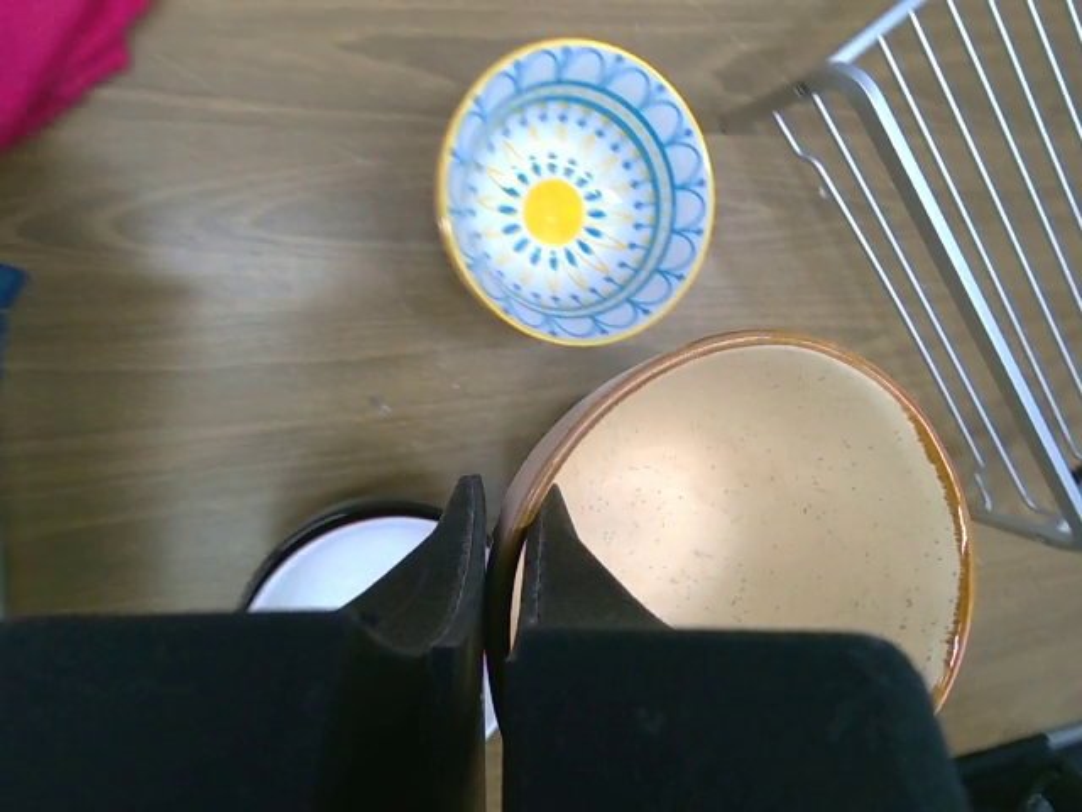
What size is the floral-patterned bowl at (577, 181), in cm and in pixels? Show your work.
Actual size ≈ 12.1 cm
Edges: (574, 41), (574, 344)
Size in the image = 344 − 41 = 303 px
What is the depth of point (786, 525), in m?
0.16
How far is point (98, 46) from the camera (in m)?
0.26
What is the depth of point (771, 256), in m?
0.38
